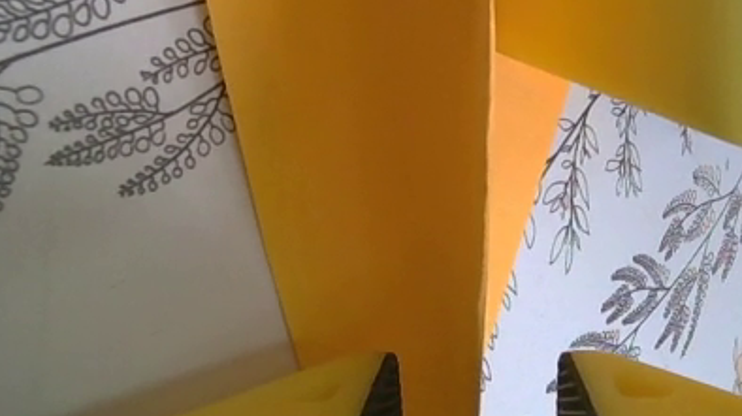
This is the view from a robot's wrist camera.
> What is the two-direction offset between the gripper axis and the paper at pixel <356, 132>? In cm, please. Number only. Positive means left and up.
[1.6, 2.8]
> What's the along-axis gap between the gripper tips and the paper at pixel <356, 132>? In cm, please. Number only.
1.6
